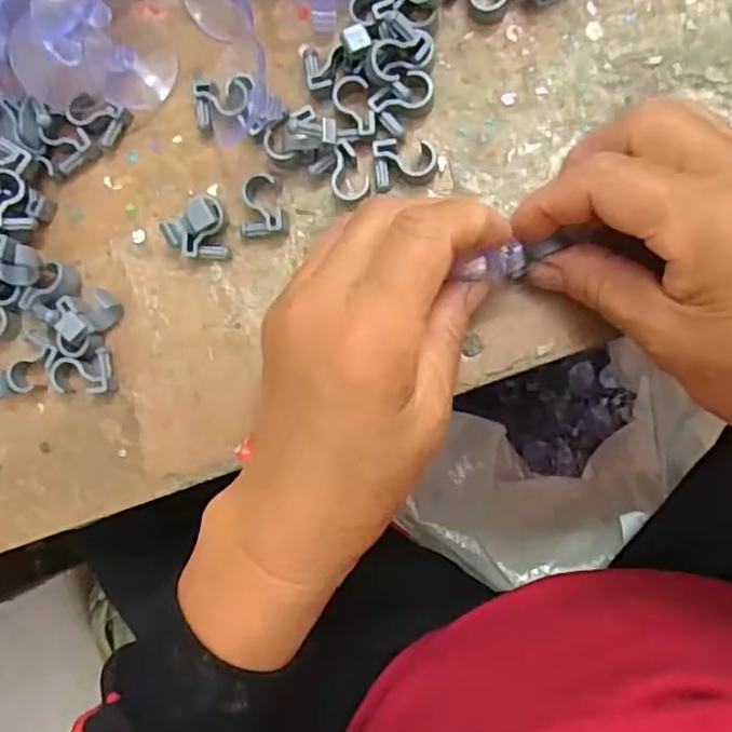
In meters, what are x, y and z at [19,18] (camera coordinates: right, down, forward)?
(-0.139, -0.139, 0.265)

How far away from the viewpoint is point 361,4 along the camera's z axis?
0.872ft

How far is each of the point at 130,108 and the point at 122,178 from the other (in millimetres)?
30

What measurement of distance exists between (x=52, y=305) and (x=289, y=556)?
0.15 meters

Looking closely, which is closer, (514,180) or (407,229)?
(407,229)

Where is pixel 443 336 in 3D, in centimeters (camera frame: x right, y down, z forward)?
(2.6, -1.0, 22.1)

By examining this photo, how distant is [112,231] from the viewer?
0.936ft

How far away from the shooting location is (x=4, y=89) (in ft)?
0.90

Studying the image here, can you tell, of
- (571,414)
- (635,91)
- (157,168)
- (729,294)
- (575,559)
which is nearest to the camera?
(729,294)

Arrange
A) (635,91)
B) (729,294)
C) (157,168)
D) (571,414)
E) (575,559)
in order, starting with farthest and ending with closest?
(571,414) → (575,559) → (157,168) → (635,91) → (729,294)

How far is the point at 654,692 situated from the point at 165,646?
18.7cm

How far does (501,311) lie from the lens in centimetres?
26.1

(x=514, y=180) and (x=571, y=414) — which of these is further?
(x=571, y=414)

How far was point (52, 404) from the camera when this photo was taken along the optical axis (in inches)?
11.23

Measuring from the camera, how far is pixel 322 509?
0.20 metres

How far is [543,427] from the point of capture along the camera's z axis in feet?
2.61

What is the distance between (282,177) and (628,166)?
13.8cm

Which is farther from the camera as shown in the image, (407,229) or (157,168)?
(157,168)

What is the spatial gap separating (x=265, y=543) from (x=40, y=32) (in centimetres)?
22.5

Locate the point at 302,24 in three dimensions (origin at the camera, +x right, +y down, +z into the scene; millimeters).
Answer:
(-27, -143, 277)

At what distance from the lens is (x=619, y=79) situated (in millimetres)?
257

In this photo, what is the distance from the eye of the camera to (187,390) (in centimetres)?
27.7

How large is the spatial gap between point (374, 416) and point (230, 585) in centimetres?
7.6
